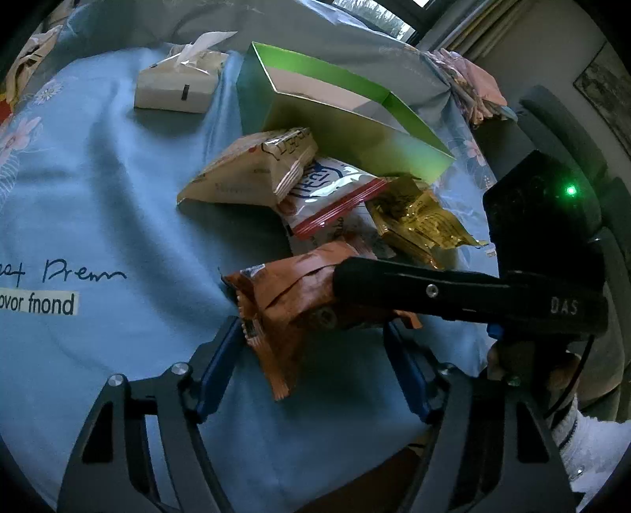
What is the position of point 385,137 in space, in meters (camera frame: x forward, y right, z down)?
(0.218, 0.070, -0.124)

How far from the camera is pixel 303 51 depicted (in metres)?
0.408

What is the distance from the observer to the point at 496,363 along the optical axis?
106 millimetres

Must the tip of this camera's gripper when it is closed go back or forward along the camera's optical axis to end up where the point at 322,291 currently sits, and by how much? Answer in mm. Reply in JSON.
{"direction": "back", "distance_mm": 29}

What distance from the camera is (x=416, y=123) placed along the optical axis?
330 mm

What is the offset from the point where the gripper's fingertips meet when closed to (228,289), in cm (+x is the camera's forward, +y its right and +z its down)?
(0.5, -5.2, -1.7)

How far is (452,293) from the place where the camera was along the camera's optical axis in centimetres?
7.4

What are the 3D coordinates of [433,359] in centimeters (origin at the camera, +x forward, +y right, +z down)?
(7.8, 4.4, 3.8)

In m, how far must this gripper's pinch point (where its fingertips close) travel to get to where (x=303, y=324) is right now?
0.028

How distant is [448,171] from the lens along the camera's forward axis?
0.449 meters

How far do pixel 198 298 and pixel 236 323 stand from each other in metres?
0.034

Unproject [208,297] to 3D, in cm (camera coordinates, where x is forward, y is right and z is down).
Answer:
(12.7, -6.2, 2.2)

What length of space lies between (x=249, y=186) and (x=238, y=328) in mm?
86

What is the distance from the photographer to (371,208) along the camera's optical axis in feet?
0.643

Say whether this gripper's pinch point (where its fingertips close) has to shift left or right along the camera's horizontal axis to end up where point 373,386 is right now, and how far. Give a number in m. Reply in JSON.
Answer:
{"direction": "right", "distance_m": 0.038}

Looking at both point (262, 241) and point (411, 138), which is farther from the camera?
point (411, 138)

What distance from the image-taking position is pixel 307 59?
0.892 ft

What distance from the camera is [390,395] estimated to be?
0.473 feet

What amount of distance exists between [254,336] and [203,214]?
0.094 metres

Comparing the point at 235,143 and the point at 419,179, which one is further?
the point at 419,179

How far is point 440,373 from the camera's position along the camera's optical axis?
0.226ft

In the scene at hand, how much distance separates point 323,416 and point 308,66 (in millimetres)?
418

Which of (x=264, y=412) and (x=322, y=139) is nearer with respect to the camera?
(x=264, y=412)

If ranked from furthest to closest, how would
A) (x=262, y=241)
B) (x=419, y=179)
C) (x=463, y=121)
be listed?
(x=463, y=121) > (x=419, y=179) > (x=262, y=241)

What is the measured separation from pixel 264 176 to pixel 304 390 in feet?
0.417

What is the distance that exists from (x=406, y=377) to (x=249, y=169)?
13.6 cm

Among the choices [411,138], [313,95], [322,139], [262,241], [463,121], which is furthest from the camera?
[463,121]
